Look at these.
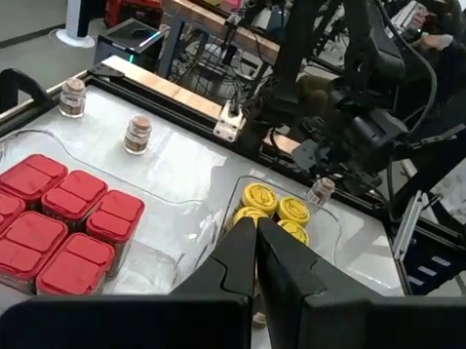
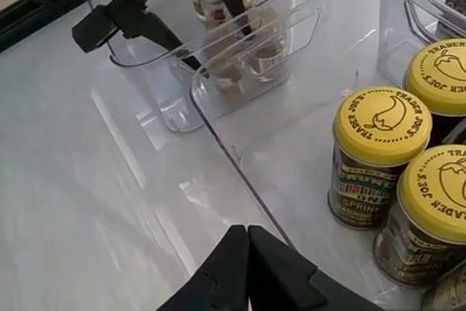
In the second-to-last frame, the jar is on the left.
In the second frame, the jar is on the right.
